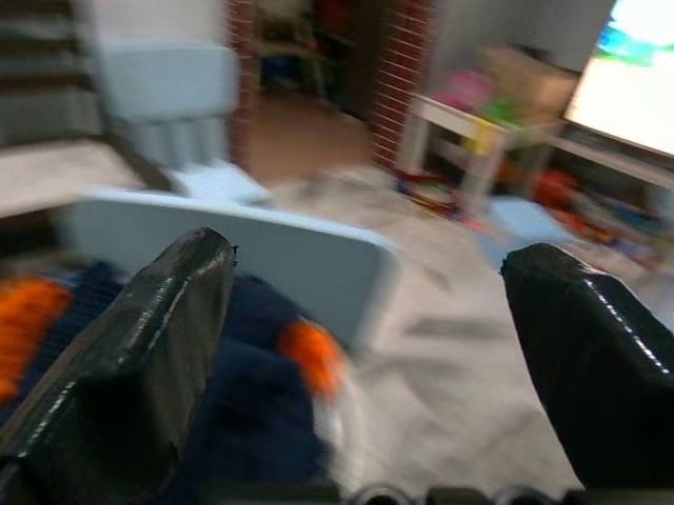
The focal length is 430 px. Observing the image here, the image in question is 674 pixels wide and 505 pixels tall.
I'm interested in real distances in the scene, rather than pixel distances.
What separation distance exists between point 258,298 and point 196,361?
1.277 feet

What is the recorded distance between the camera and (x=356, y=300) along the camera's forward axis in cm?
52.9

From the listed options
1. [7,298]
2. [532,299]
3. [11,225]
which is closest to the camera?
[532,299]

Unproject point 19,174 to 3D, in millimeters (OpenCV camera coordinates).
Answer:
(-705, -169, 931)

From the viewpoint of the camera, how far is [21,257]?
31.80 inches

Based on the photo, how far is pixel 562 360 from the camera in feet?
0.251

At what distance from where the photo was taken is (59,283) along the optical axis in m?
0.398

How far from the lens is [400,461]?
94.1 cm

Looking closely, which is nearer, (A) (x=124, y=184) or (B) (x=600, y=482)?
(B) (x=600, y=482)

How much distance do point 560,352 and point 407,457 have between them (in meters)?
0.987

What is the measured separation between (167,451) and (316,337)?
0.355 meters

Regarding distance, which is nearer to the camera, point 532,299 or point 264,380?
point 532,299

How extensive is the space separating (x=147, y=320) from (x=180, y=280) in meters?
0.011

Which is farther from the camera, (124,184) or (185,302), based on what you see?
(124,184)

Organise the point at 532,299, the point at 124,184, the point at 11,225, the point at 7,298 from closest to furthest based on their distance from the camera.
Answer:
1. the point at 532,299
2. the point at 7,298
3. the point at 11,225
4. the point at 124,184

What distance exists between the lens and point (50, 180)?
922mm

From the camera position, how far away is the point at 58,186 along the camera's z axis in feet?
2.978

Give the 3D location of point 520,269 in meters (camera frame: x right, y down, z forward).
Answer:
(0.041, 0.004, 0.093)

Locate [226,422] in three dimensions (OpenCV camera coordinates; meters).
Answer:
(-0.091, 0.143, 0.348)

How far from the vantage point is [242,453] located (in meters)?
0.325

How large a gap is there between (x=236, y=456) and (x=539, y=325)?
30.2cm

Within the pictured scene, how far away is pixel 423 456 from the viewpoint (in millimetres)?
955

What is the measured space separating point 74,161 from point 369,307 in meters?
0.864
